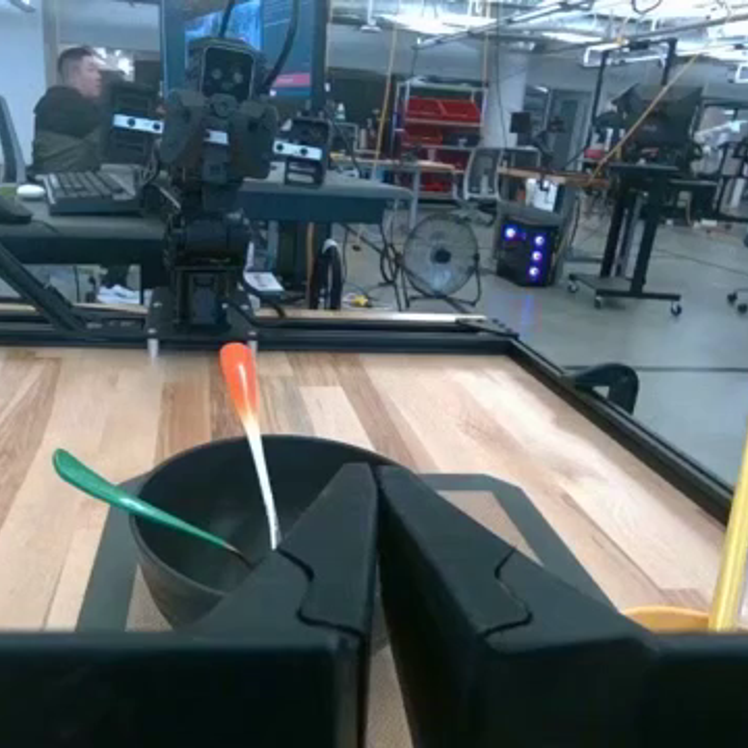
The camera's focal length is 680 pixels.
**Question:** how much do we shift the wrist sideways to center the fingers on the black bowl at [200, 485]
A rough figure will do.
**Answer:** 3 inches left

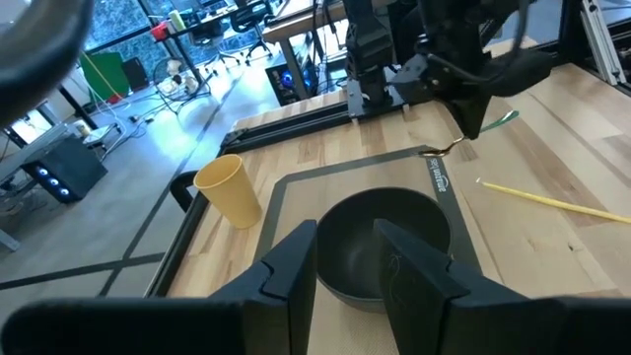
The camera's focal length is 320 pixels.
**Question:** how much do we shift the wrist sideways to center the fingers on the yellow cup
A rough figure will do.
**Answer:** 6 inches left

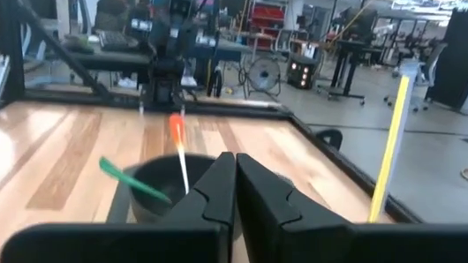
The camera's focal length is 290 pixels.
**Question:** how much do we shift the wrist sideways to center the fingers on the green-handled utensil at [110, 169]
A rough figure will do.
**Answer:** 5 inches left

